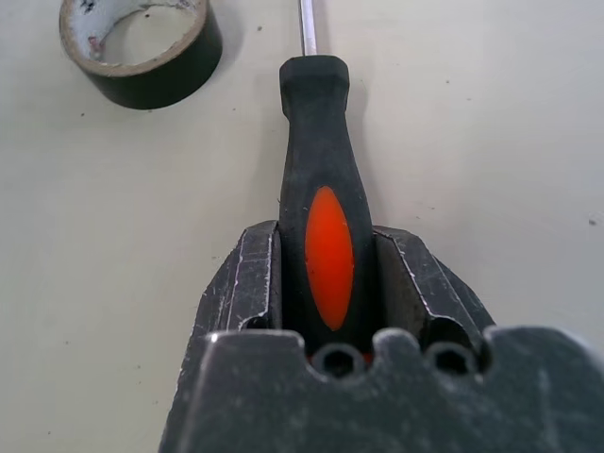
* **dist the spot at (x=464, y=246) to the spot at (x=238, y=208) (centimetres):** 6.6
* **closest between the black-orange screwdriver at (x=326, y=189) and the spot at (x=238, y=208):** black-orange screwdriver at (x=326, y=189)
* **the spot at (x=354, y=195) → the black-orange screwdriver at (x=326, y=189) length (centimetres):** 0.7
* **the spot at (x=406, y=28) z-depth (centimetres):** 13.0
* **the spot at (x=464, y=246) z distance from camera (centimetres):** 10.4
